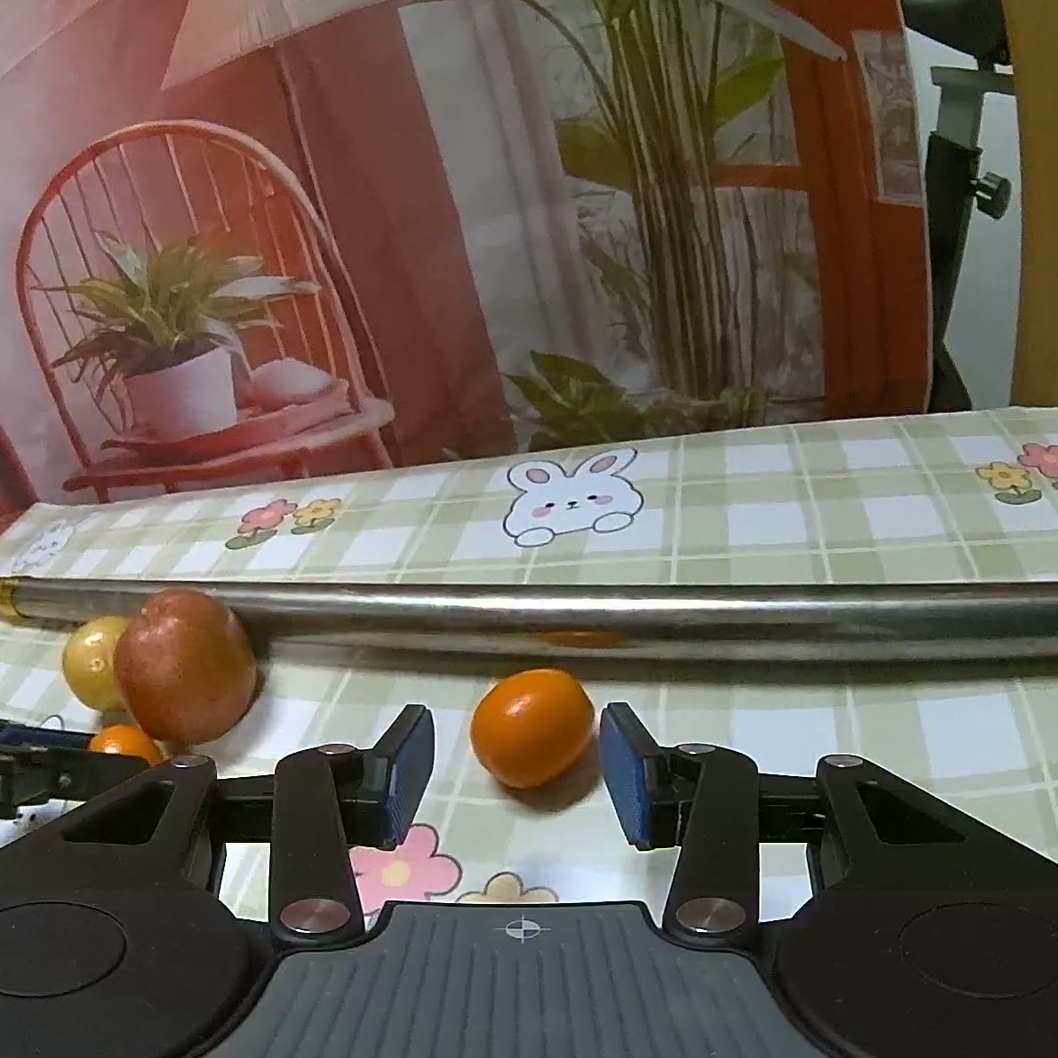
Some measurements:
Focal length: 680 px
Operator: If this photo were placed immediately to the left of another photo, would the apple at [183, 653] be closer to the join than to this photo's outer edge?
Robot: No
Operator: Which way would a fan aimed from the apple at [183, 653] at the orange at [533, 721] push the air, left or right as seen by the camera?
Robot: Right
